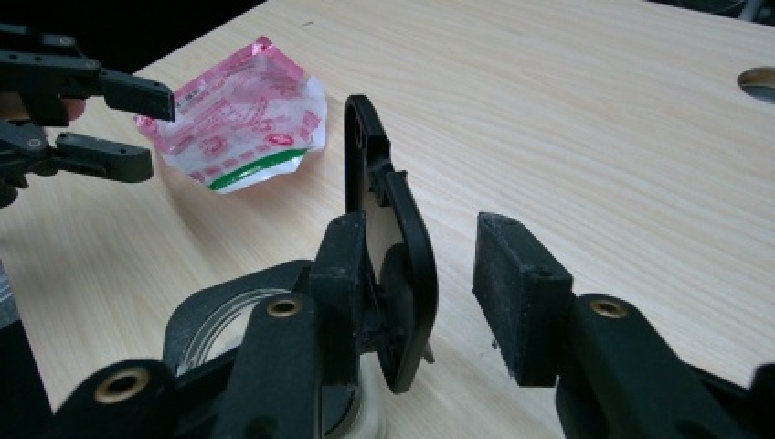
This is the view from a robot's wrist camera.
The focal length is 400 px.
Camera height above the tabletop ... 0.225 m
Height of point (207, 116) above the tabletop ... 0.020 m
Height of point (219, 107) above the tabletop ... 0.021 m
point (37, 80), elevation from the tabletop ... 0.125 m
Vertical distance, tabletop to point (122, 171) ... 0.097 m
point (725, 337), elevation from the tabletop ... 0.000 m
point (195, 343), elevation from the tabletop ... 0.079 m
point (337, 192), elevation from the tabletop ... 0.000 m
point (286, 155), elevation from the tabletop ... 0.037 m
